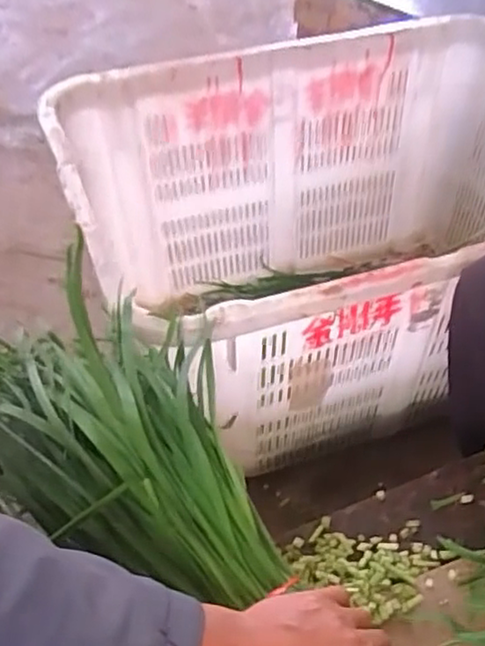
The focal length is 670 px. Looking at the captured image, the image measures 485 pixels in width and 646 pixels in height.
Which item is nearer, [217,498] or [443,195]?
[217,498]

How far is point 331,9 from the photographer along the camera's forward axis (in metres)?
1.439

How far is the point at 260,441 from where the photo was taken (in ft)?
2.786

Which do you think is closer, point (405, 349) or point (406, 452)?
point (405, 349)

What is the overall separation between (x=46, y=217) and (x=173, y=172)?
391 millimetres

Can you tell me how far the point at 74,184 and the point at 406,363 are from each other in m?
0.426

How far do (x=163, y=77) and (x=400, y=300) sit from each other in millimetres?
418

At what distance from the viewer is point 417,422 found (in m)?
0.967

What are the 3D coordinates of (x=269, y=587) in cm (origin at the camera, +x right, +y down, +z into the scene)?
(1.9, 19.0, 45.9)

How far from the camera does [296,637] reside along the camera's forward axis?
1.309ft

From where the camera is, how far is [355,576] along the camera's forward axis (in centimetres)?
54.7

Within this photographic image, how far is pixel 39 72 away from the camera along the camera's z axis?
165.4 centimetres

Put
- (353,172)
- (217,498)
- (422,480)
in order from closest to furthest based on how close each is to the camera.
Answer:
(217,498) < (422,480) < (353,172)

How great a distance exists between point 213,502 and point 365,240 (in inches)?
34.31

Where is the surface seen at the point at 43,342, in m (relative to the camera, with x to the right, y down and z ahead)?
(-0.175, 0.023, 0.628)

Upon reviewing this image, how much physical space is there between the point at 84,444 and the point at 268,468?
445 mm

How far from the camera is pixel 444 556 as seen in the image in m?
0.560

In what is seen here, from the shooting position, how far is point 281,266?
1.234 m

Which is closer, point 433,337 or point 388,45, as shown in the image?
point 433,337

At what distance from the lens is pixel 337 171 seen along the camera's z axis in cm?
116.8

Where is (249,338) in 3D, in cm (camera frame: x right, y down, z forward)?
(0.8, 1.9, 67.4)

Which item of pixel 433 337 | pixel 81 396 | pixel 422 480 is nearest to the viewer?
pixel 81 396

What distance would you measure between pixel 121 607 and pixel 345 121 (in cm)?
89.9
